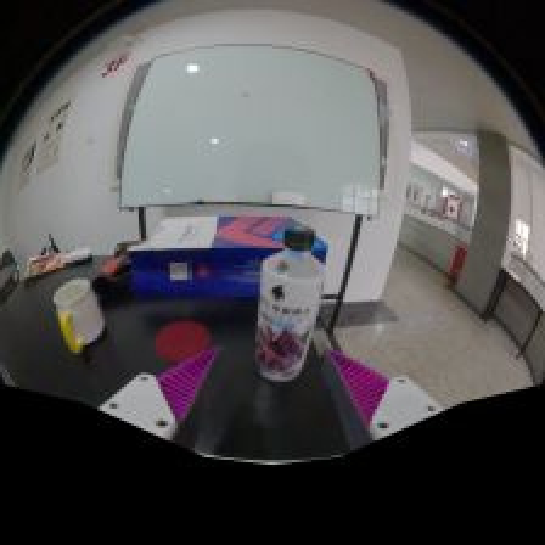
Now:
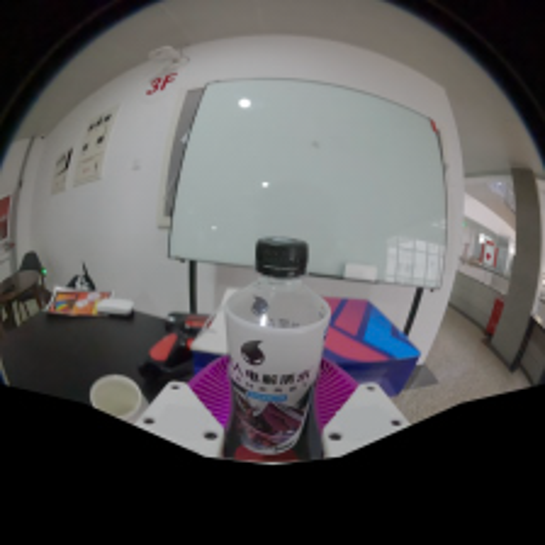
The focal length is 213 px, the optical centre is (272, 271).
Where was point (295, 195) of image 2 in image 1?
[225, 138]
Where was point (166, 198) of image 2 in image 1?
[117, 162]
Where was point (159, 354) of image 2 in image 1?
[107, 269]
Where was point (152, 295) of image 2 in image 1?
hidden
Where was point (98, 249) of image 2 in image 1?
[60, 225]
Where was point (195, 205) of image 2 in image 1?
[140, 159]
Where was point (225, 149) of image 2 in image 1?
[165, 109]
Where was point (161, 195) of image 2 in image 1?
[112, 161]
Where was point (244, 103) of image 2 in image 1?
[184, 69]
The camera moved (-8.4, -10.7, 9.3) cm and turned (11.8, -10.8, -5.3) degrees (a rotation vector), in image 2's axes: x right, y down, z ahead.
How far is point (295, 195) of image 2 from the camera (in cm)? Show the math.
Same point in image 1: (225, 138)
Lens distortion: too large to triangulate
Depth ≈ 75.5 cm
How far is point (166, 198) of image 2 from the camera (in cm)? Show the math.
Same point in image 1: (117, 162)
Lens distortion: too large to triangulate
Depth ≈ 117.4 cm
